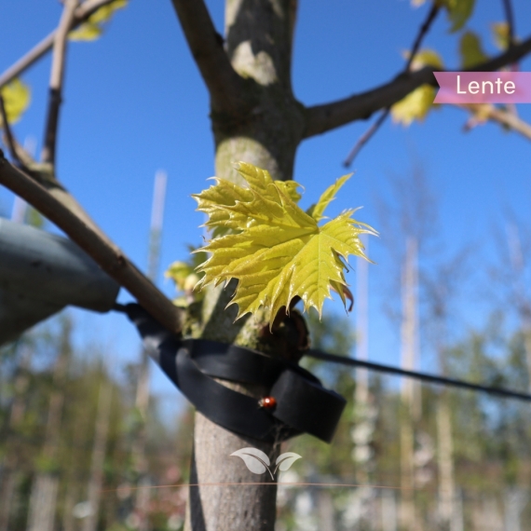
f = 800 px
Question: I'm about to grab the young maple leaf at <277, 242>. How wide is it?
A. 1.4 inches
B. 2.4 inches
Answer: B.

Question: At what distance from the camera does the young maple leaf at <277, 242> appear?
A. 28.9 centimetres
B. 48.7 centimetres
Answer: A.

